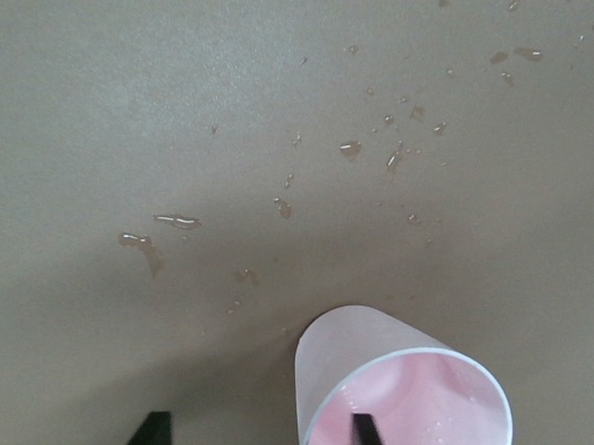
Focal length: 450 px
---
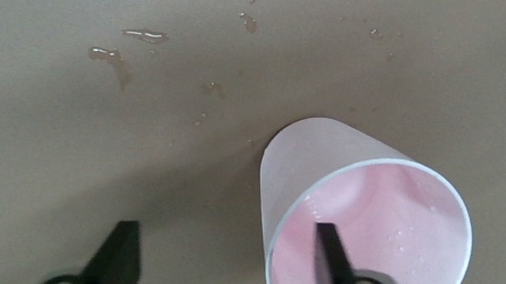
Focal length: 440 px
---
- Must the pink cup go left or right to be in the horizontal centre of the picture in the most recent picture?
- left
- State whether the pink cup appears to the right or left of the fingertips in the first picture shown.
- right
